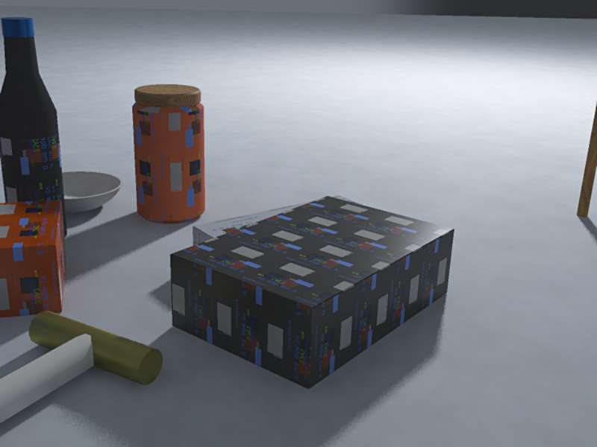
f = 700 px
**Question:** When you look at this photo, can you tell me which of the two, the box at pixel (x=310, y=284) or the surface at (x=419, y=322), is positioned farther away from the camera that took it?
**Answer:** The surface at (x=419, y=322).

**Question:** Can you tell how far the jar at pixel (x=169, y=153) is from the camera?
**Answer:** About 0.787 metres.

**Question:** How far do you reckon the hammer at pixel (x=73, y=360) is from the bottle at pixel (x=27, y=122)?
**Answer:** About 0.307 metres.

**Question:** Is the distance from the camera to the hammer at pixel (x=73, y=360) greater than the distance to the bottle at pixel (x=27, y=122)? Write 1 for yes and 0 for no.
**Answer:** 0

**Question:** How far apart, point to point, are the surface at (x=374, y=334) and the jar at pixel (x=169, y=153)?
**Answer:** About 0.346 metres.

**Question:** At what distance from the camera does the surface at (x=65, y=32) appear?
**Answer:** About 3.012 metres.

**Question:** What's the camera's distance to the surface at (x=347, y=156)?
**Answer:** About 1.148 metres.

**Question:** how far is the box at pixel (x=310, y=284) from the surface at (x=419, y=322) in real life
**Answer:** About 0.139 metres.

